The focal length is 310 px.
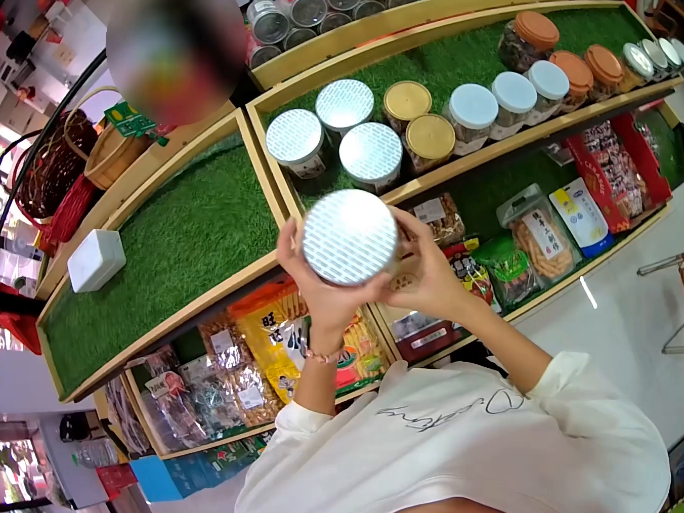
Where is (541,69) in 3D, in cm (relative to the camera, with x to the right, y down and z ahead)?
(30.6, -31.2, 35.7)

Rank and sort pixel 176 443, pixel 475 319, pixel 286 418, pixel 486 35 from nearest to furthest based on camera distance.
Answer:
pixel 475 319 < pixel 286 418 < pixel 486 35 < pixel 176 443

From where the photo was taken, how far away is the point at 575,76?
1.217 feet

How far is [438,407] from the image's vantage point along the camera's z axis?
0.300 metres

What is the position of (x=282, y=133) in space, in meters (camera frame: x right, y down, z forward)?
(-0.105, -0.204, 0.484)

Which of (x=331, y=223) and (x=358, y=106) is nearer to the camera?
(x=331, y=223)

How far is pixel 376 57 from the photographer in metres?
0.558

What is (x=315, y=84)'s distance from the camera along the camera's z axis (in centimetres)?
57.8

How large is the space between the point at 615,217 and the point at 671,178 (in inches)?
23.99

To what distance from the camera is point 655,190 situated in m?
0.658

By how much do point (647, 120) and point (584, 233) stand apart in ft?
2.462

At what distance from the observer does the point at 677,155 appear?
712mm

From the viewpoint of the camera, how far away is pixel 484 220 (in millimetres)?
864

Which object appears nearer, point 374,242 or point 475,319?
point 374,242

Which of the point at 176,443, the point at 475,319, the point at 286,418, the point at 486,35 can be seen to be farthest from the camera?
the point at 176,443

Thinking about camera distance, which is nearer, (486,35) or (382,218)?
(382,218)

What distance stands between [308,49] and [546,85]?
0.501 m

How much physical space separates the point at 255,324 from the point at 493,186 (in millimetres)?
840

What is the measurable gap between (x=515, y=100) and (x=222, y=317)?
96.8 cm

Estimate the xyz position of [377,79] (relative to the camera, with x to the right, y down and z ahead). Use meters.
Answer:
(0.060, -0.365, 0.562)

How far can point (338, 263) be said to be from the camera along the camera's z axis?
12.21 inches

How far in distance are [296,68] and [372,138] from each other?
33.6cm

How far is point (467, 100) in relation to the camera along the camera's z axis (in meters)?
0.378
